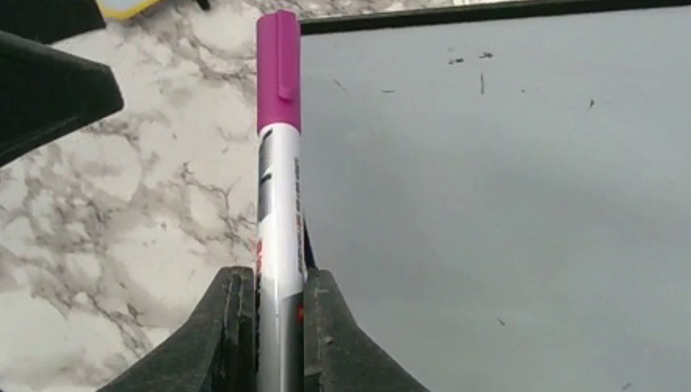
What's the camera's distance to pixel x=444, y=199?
About 305 mm
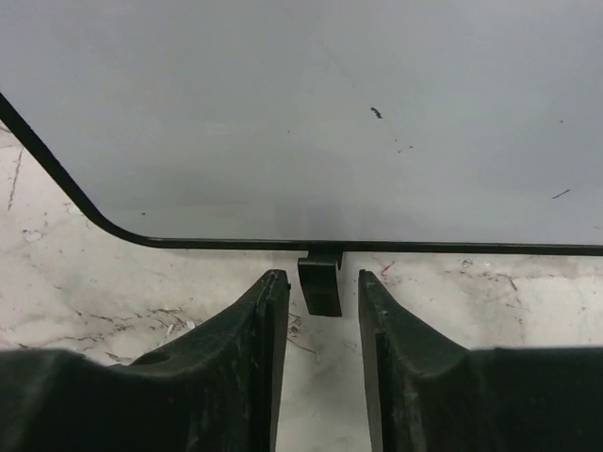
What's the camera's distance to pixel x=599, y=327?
About 155 mm
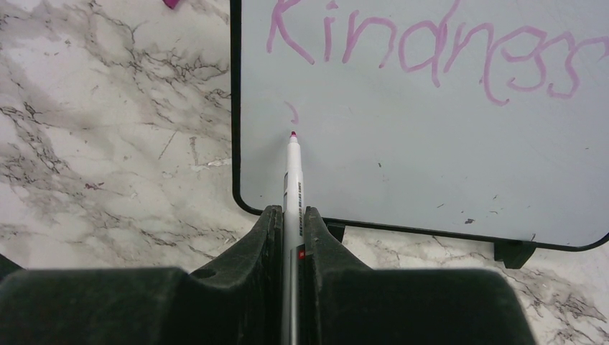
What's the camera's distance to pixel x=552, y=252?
About 286 mm
